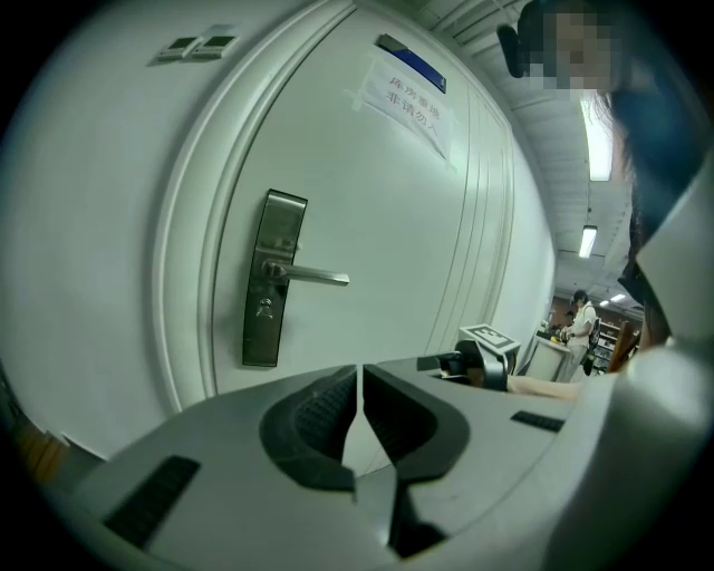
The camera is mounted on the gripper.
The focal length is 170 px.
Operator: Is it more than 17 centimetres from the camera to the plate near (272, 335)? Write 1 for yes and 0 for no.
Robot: 1
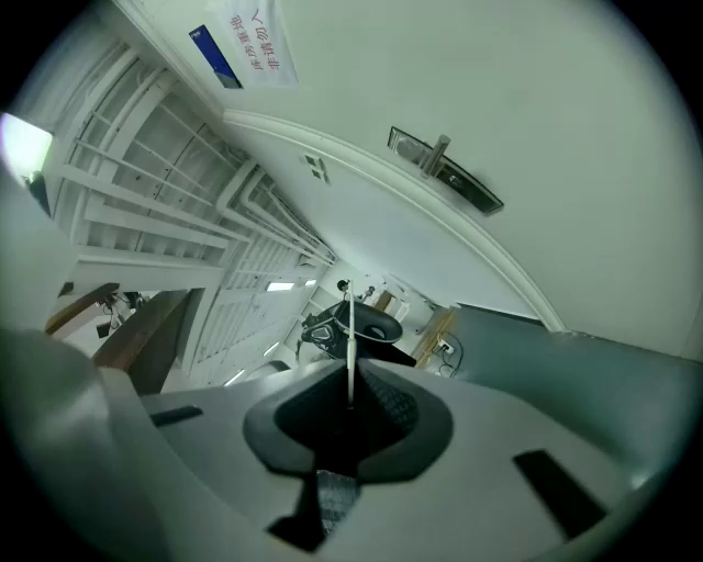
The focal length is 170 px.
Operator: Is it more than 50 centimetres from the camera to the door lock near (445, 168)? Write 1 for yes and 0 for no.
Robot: 0
